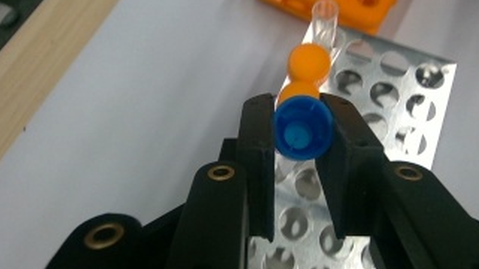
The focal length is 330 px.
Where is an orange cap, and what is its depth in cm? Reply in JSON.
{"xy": [311, 59], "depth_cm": 15.3}
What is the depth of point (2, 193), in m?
0.26
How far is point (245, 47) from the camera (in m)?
0.31
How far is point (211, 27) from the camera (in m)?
0.31
